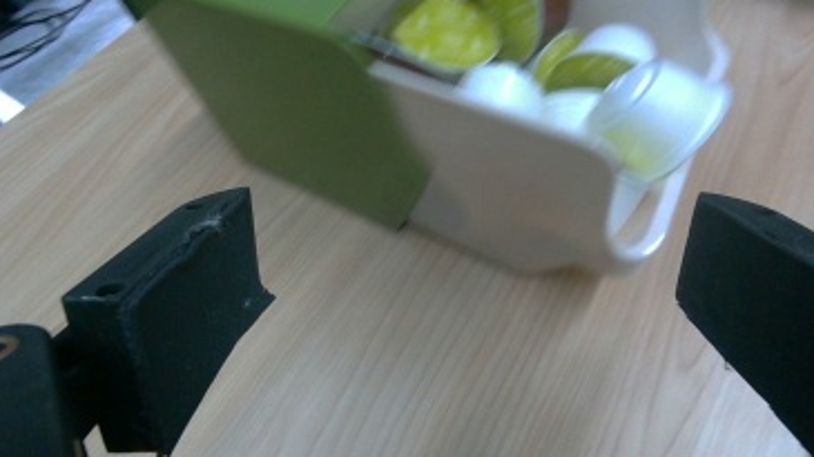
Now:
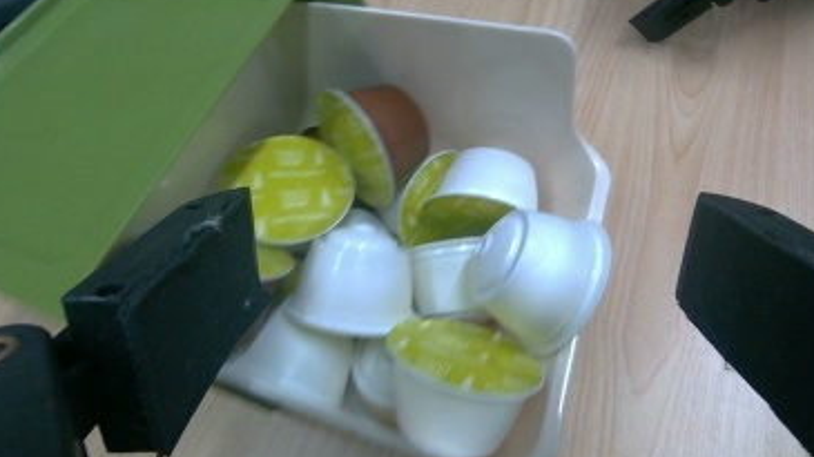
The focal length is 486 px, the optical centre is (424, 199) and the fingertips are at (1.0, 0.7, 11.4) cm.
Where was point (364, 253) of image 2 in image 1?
[509, 82]
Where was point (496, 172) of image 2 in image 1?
[626, 41]
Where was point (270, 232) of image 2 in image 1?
[433, 57]
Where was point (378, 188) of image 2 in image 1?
[520, 43]
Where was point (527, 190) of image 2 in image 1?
[651, 57]
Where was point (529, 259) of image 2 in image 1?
[653, 95]
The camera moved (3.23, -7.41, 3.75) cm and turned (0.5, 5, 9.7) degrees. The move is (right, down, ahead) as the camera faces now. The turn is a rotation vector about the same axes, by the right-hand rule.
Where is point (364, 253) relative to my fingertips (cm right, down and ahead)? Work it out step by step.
Match in image 1: (509, 82)
Lens distortion: small
Without the rotation = (509, 82) rotated by (-0.5, -5, -9.7) degrees = (446, 79)
Parallax in y = 79 − 253 = -174 px
Pixels from centre = 79 − 199 = -120 px
Depth = (focal length × move down − pixels from centre × move ahead) / parallax = (486 × (-7.41) − (-120) × 3.75) / (-174) = (-3601.26 − (-450)) / (-174) = -3151.26 / (-174) = 18.1 cm
Right of the camera = (x − centre x) × depth / focal length = (364 − 424) × 18.1 / 486 = -2.2 cm
Down from the camera = (y − centre y) × depth / focal length = (253 − 199) × 18.1 / 486 = 2.0 cm
From the fingertips = (right, down, depth) − fingertips = (-2.2, 2.0, 18.1) − (1.0, 0.7, 11.4) = (-3.2, 1.3, 6.7) cm
Is that point where the fingertips would close? no
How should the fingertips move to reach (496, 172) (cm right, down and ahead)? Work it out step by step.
Match in image 1: (626, 41)
Lens distortion: small
Without the rotation = (626, 41) rotated by (-0.5, -5, -9.7) degrees = (550, 23)
Parallax in y = 23 − 172 = -149 px
Pixels from centre = 23 − 199 = -176 px
Depth = (focal length × move down − pixels from centre × move ahead) / parallax = (486 × (-7.41) − (-176) × 3.75) / (-149) = (-3601.26 − (-660)) / (-149) = -2941.26 / (-149) = 19.7 cm
Right of the camera = (x − centre x) × depth / focal length = (496 − 424) × 19.7 / 486 = 2.9 cm
Down from the camera = (y − centre y) × depth / focal length = (172 − 199) × 19.7 / 486 = -1.1 cm
From the fingertips = (right, down, depth) − fingertips = (2.9, -1.1, 19.7) − (1.0, 0.7, 11.4) = (1.9, -1.8, 8.3) cm
Is that point where the fingertips would close? no
